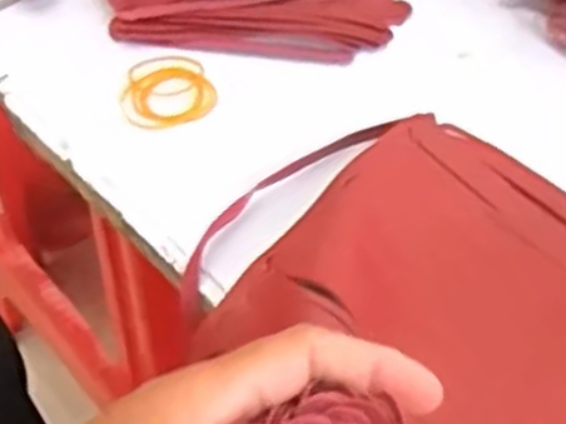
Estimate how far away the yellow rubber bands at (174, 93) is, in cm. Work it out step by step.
Endpoints: (118, 95), (218, 95)
True size ≈ 5.9 cm
Size in pixels = 218 − 118 = 100 px
Focal length ≈ 920 px
Distance from the camera = focal length × true size / size in pixels = 920 × 5.9 / 100 = 54.3 cm
